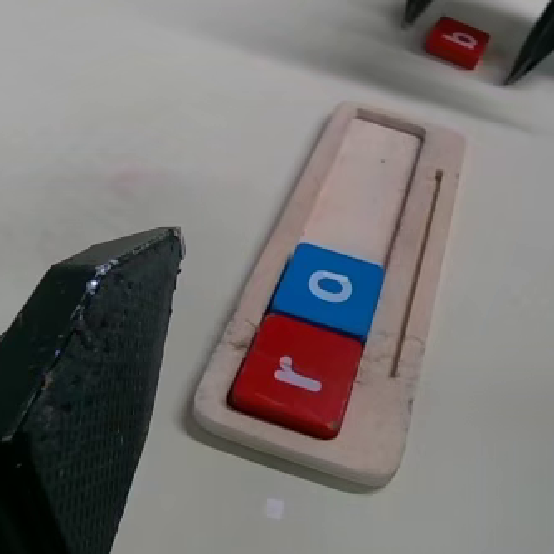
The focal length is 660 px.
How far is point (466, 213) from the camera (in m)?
0.277
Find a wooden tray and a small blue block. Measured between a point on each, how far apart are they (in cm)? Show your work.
Wooden tray: at (374, 193), depth ≈ 27.0 cm
Small blue block: at (330, 289), depth ≈ 21.7 cm
Difference across the image ≈ 3.6 cm
Depth difference = 27.0 - 21.7 = 5.3 cm
Straight-line distance = sqrt(difference across the image^2 + depth difference^2) = sqrt(3.6^2 + 5.3^2) = 6.4 cm
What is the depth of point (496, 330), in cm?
23.2
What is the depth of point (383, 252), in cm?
24.4
